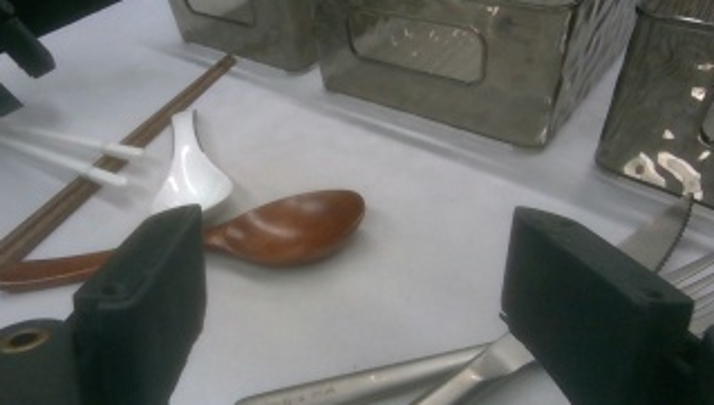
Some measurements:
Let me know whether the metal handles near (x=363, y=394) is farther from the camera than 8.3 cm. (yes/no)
Yes.
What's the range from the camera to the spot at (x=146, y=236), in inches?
~3.2 in.
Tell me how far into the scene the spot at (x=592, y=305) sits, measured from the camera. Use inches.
~3.1 in.
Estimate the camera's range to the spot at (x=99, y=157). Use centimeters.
~30.1 cm.
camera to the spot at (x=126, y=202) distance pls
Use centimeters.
~26.4 cm.
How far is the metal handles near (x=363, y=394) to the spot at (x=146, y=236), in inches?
~4.5 in.
